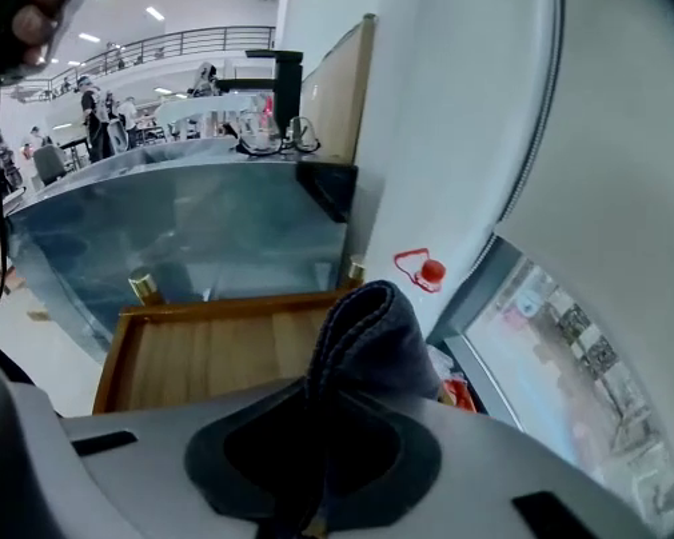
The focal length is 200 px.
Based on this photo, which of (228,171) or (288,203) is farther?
(288,203)

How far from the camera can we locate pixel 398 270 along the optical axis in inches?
11.23

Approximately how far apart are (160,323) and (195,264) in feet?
0.247

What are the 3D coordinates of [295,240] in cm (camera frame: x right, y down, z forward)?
(-4.6, -3.3, 22.1)

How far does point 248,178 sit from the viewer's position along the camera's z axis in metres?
0.167

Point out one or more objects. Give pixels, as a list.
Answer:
- cloth (370, 338)

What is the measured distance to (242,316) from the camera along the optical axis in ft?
0.618

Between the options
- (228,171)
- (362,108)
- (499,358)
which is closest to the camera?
(228,171)

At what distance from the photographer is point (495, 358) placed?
17.80 inches

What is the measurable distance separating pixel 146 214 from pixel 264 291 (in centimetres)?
16.4

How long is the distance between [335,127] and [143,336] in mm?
383

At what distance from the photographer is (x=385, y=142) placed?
0.200 metres

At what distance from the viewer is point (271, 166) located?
16.7cm

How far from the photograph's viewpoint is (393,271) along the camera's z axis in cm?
28.8

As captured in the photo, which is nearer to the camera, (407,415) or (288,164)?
(407,415)

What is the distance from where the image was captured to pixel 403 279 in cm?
28.1

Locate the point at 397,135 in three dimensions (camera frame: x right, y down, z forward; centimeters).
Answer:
(6.3, -13.7, 18.3)

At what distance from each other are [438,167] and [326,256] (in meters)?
0.175
